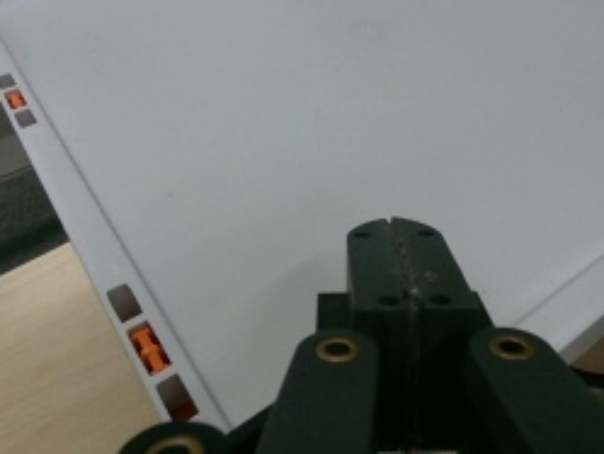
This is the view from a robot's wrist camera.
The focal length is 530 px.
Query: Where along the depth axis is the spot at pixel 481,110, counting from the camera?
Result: It's roughly 6.1 in from the lens.
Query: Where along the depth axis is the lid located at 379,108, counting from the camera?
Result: It's roughly 6.2 in from the lens.
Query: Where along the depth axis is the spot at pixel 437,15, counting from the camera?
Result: It's roughly 7.8 in from the lens.
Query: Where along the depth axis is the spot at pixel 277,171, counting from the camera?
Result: It's roughly 5.5 in from the lens.
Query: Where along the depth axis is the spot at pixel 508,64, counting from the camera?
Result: It's roughly 6.7 in from the lens.
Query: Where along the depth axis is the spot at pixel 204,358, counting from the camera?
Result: It's roughly 4.2 in from the lens.
